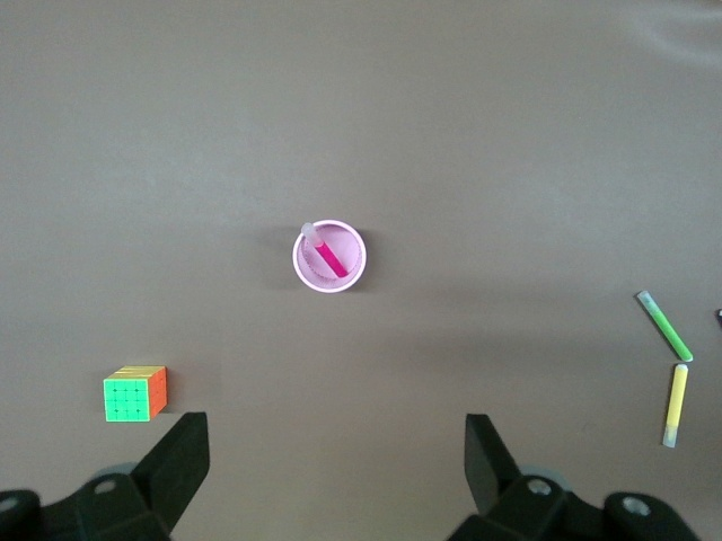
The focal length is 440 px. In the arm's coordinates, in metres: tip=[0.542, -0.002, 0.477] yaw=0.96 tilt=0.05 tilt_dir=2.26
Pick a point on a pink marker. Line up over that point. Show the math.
Pink marker: at (309, 231)
Spot straight below the gripper: (353, 305)
Gap right in the picture ~ -0.050 m
Gap up in the picture ~ 0.103 m
Picture right, in the arm's axes = (cos(yaw), sin(yaw)) = (cos(0.96), sin(0.96)) = (0.574, 0.819)
Picture up, in the arm's axes = (-sin(yaw), cos(yaw)) = (-0.819, 0.574)
Move = gap right * picture right + gap up * picture up = -0.050 * (0.574, 0.819) + 0.103 * (-0.819, 0.574) = (-0.113, 0.018) m
Goal = tip + move = (0.542, -0.002) + (-0.113, 0.018) = (0.429, 0.016) m
Length of the move = sqrt((-0.113)**2 + 0.018**2) = 0.114 m
Lined up before moving (within 0.02 m)? 0.114 >= 0.02, so no
